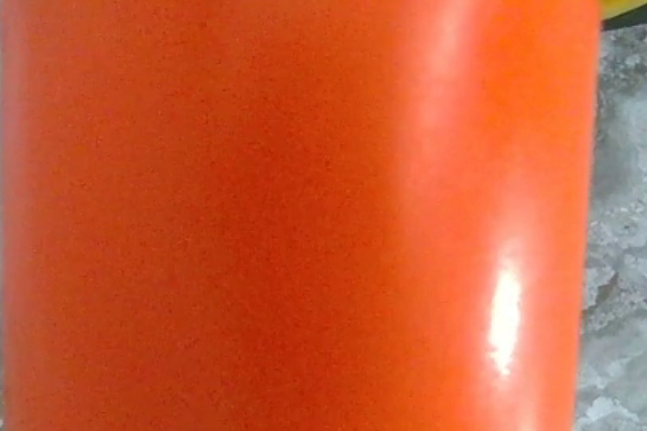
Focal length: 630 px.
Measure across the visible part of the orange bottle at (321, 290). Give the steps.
Physical span: about 5.2 cm
Edge pixels: (4, 290), (578, 290)
Apparent span = 578 - 4 = 574 px
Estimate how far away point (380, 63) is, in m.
0.046
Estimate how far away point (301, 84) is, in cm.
4.7
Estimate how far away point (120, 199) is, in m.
0.050
